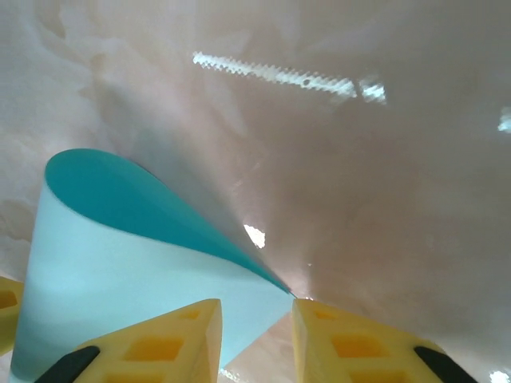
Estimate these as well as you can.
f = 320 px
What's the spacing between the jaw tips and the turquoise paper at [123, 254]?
1.8 inches
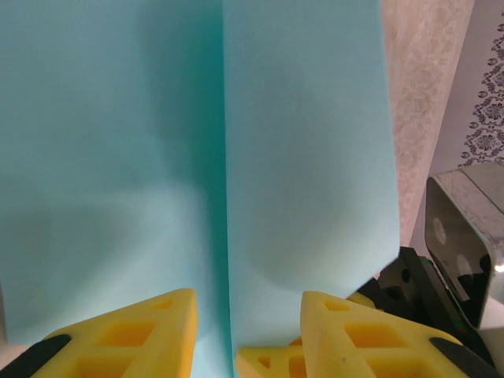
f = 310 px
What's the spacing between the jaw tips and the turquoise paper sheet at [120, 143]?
2.5 inches
